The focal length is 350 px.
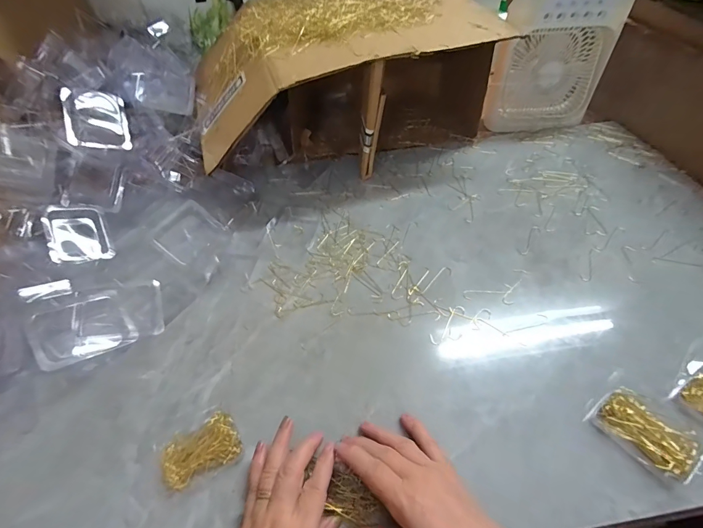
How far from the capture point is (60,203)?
1.775ft

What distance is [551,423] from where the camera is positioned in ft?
1.141

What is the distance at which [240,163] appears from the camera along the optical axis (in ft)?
2.276

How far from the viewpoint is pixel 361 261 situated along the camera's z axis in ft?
1.646

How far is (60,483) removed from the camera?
1.120 ft

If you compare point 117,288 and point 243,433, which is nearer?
point 243,433

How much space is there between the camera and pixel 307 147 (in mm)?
720

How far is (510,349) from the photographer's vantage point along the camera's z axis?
399mm

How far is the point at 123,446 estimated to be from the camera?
0.360 meters

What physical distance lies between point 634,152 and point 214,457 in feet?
2.698

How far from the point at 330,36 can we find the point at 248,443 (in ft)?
1.823

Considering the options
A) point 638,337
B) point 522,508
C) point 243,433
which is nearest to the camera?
point 522,508

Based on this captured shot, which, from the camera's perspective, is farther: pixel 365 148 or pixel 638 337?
pixel 365 148

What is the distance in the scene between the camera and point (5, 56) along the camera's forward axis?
0.602 m

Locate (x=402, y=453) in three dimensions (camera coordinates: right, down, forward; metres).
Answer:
(0.045, 0.165, 0.308)

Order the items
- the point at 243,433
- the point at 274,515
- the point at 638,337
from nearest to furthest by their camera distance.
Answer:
the point at 274,515 → the point at 243,433 → the point at 638,337

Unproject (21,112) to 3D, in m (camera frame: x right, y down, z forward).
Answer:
(-0.520, -0.238, 0.555)

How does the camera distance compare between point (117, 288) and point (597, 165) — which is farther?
point (597, 165)

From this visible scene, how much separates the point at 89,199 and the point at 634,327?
2.604ft

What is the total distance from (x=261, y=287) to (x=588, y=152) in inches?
24.76

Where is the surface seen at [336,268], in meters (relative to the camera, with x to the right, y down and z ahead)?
(-0.021, 0.007, 0.496)

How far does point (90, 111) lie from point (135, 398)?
0.408 m

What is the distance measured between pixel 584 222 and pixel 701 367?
23.9 cm
